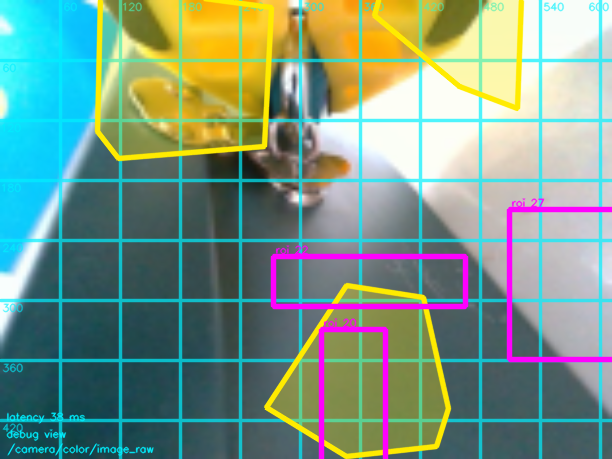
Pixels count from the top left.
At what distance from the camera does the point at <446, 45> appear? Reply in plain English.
Roughly 6.3 centimetres from the viewpoint.

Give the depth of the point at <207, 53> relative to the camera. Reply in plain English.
The camera is 6.7 centimetres from the point at <207, 53>.

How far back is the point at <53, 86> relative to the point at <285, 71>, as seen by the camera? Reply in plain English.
By about 48.0 centimetres.

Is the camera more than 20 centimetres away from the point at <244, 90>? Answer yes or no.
No

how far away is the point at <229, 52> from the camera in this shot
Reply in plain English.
Approximately 7.1 centimetres.

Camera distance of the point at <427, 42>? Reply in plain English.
I'd estimate 6.2 centimetres.

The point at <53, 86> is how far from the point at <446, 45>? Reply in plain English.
Just about 65.3 centimetres.

